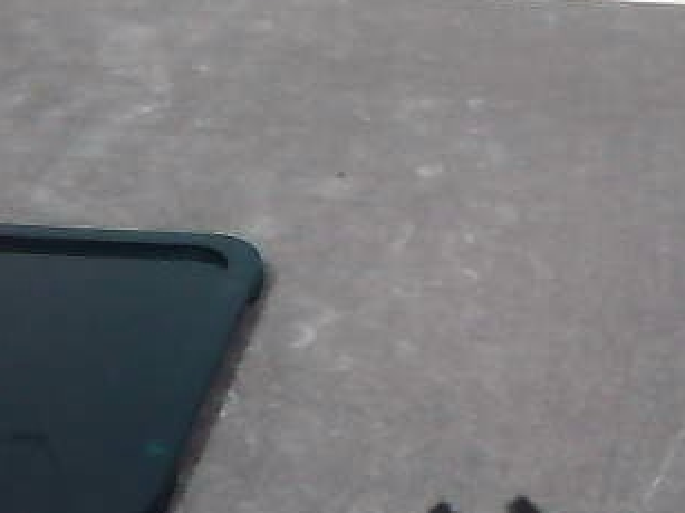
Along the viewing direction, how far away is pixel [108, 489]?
11.4 inches
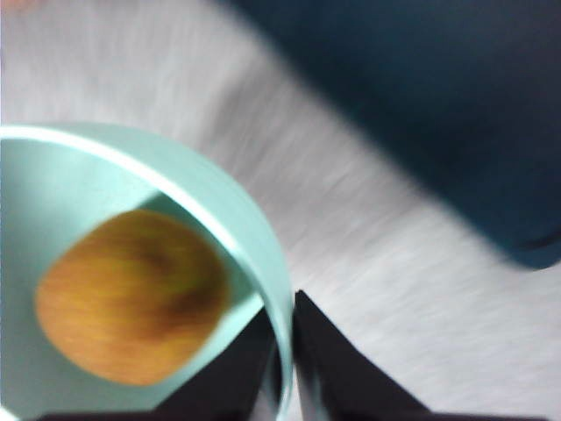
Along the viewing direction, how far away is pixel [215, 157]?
8.8 inches
